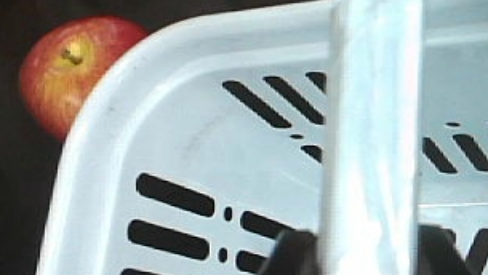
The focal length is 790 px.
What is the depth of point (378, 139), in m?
0.111
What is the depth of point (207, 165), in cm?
29.7
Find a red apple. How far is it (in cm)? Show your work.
Pixel: (68, 61)
Opposite edges: (32, 113), (110, 15)
Apparent span = sqrt((110 - 32)^2 + (113 - 15)^2) = 125 px
Real span: about 7.9 cm
Depth = focal length * real span / apparent span = 790 * 7.9 / 125 = 49.9 cm
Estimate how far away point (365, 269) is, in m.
0.100
